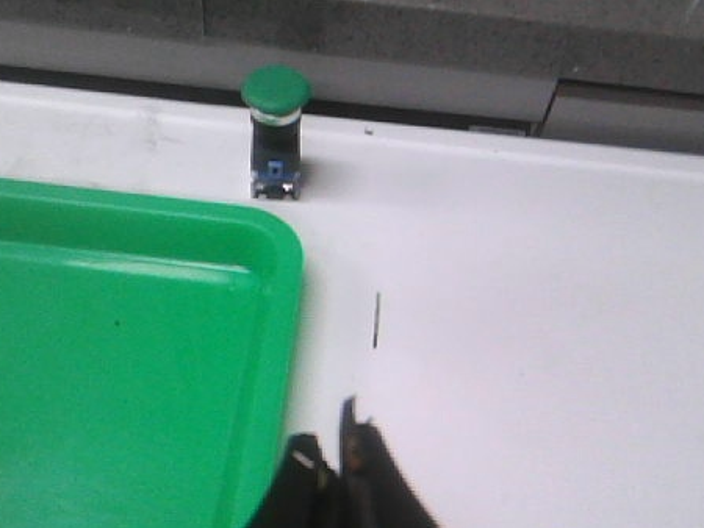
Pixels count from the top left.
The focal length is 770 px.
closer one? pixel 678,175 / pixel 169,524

Pixel 169,524.

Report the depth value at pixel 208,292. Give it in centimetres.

About 42.2cm.

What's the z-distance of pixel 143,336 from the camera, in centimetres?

About 40.0cm.

